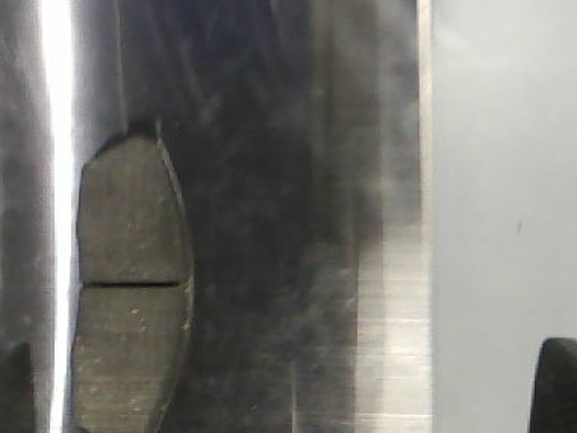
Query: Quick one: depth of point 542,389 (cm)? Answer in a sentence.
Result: In camera coordinates, point 542,389 has a depth of 11.6 cm.
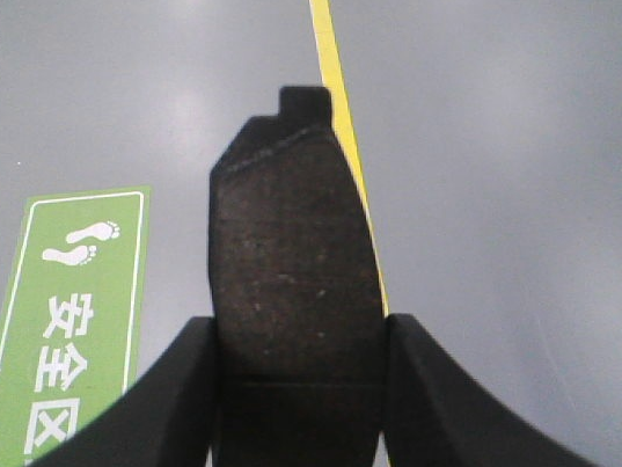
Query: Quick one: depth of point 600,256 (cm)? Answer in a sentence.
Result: In camera coordinates, point 600,256 has a depth of 122.6 cm.
